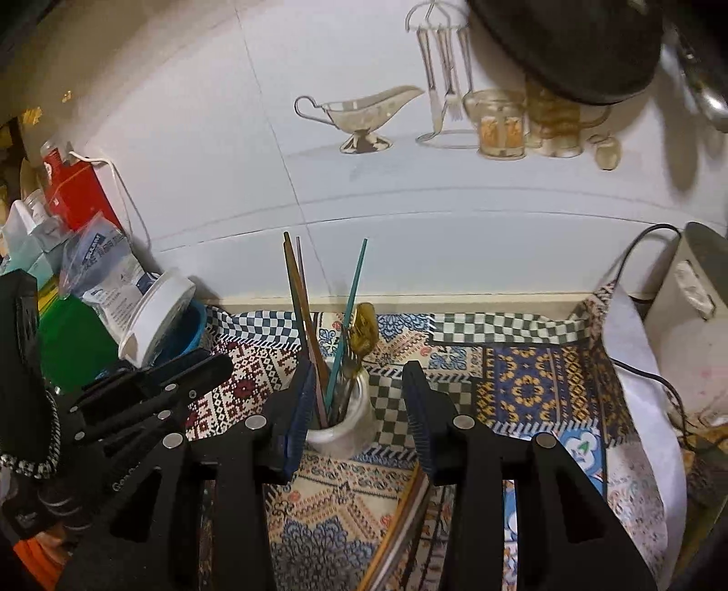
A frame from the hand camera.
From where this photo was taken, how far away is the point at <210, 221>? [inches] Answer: about 14.7 in
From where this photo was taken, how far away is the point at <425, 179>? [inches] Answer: about 10.9 in
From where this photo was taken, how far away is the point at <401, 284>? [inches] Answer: about 15.3 in
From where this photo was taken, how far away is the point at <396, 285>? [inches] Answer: about 15.5 in
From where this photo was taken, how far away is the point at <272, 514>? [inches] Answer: about 9.5 in
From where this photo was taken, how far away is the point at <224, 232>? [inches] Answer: about 15.2 in
